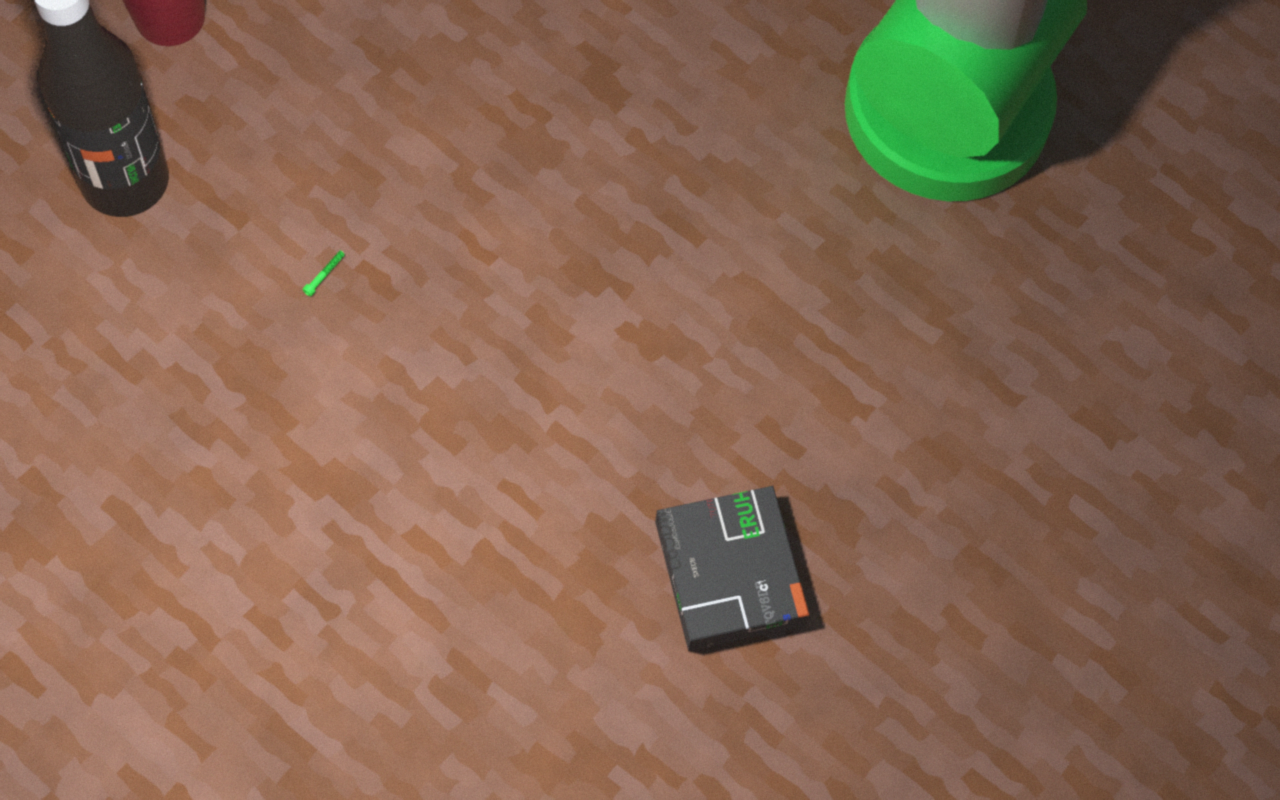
**Estimate depth: the bottle seen at (100, 111). Use centimeters.**
141 centimeters

**Please tell me the depth of the surface at (845, 589) as seen from the camera. Use centimeters.**
145 centimeters

**What is the distance between the bolt seen at (322, 274) and the surface at (33, 21), measured point to point? Use centimeters.**
29 centimeters

